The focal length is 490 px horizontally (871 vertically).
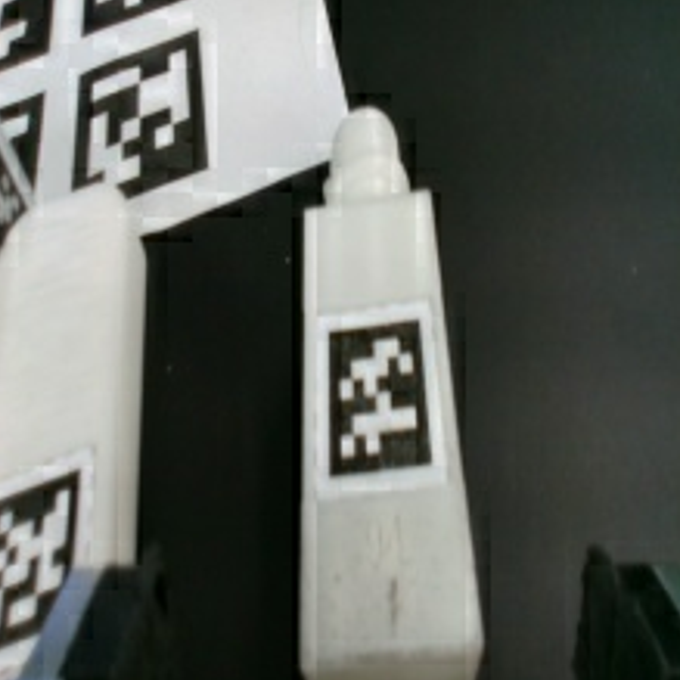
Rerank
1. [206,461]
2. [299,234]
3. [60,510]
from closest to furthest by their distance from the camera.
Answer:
[60,510]
[206,461]
[299,234]

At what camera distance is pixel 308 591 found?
8.6 cm

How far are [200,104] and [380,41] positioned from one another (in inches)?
2.68

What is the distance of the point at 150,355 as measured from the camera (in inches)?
5.71

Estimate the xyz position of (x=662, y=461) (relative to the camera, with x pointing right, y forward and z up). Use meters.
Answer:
(0.079, 0.119, -0.017)

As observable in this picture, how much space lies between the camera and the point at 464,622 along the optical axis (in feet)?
0.266

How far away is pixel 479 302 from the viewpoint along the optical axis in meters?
0.140

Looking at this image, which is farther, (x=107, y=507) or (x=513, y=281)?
(x=513, y=281)

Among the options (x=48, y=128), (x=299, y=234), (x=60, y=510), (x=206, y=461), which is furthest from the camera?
(x=48, y=128)

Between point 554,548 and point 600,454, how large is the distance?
1.9cm

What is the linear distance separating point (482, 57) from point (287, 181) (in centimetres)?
7.5

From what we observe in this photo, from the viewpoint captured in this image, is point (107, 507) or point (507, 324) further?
point (507, 324)

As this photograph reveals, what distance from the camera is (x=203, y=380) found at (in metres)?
0.140

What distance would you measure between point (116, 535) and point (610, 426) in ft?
0.390

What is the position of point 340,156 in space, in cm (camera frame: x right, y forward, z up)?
(0.0, 13.2, 2.8)

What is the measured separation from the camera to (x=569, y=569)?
112 mm

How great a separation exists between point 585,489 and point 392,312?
0.055 metres

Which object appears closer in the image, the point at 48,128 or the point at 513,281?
the point at 513,281

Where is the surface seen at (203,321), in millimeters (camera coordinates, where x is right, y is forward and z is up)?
(-41, 147, 3)

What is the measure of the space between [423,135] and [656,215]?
7.1 cm

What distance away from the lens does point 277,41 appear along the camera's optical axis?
7.47 inches

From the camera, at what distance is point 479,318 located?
0.138 m

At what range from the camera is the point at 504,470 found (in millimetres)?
122
